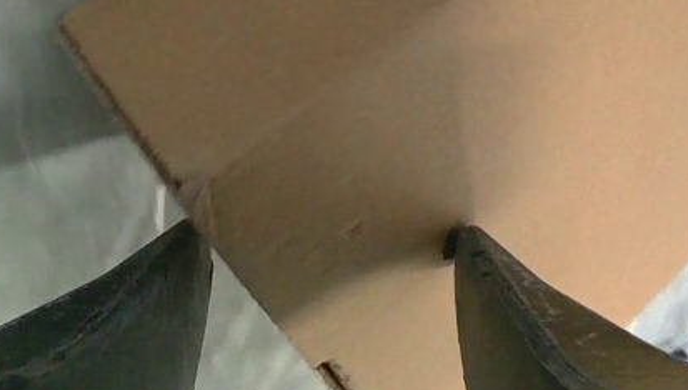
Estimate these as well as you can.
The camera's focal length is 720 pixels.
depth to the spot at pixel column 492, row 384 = 10.4 centimeters
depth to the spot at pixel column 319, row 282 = 13.1 centimeters
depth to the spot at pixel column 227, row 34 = 12.1 centimeters
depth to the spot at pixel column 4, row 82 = 14.1 centimeters
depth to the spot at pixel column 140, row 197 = 17.8 centimeters
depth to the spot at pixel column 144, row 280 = 10.8 centimeters
